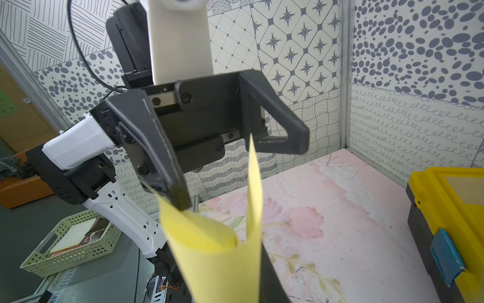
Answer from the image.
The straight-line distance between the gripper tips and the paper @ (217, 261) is 4.5 cm.
